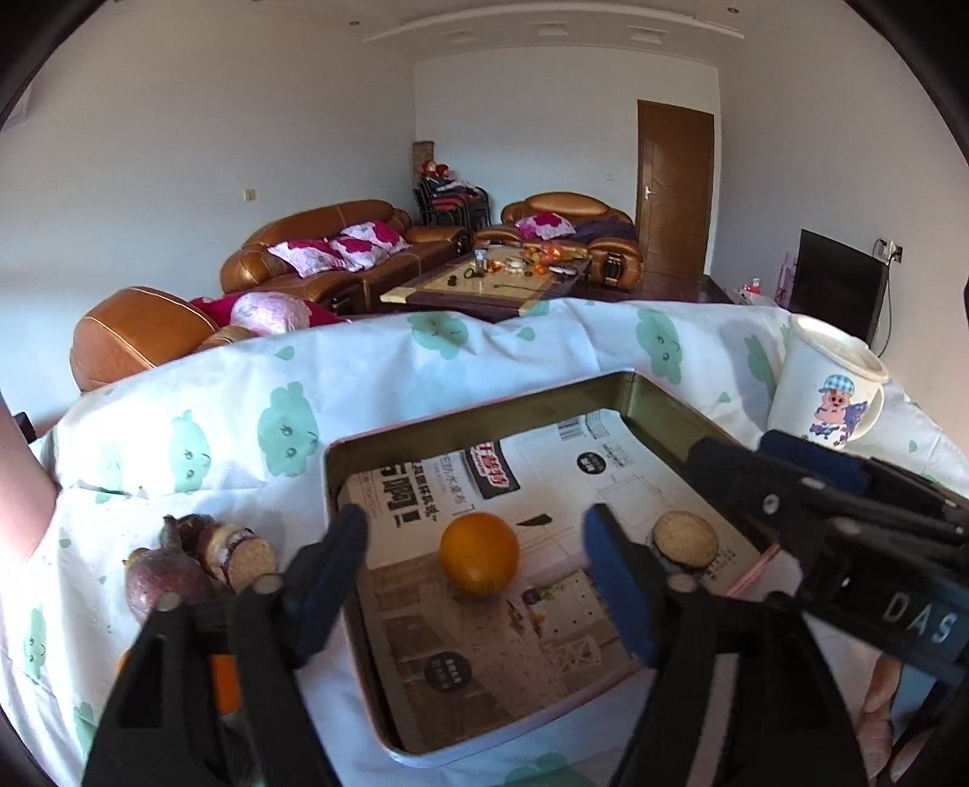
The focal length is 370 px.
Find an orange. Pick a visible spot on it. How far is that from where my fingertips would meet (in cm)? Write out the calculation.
Where the fingertips would meet: at (473, 511), depth ≈ 13.1 cm
Orange: at (479, 550), depth ≈ 14.5 cm
Forward = object depth - fingertip depth = 14.5 - 13.1 = 1.4 cm
Right of the fingertips ≈ 0.2 cm
Down from the fingertips ≈ 2.1 cm
Straight-line distance = √(forward² + right² + down²) = √(1.4² + 0.2² + 2.1²) = 2.5 cm
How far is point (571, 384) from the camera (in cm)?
22.0
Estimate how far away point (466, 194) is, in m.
3.498
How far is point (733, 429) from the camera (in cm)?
24.4
